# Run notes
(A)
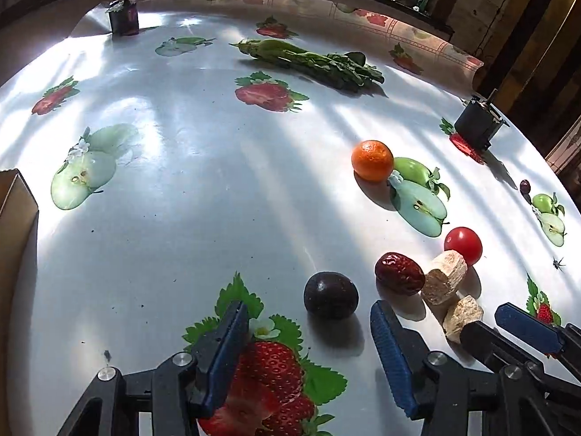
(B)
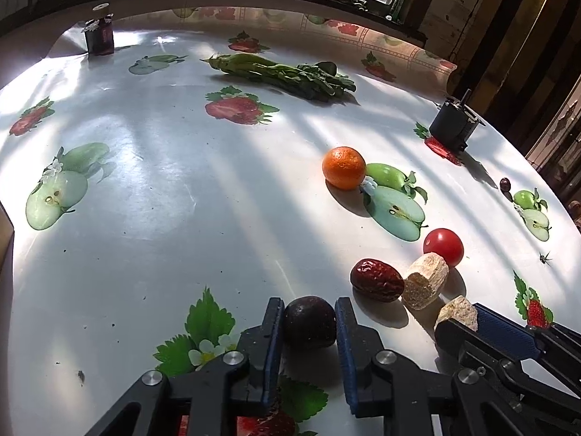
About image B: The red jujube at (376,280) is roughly 2.2 cm across.
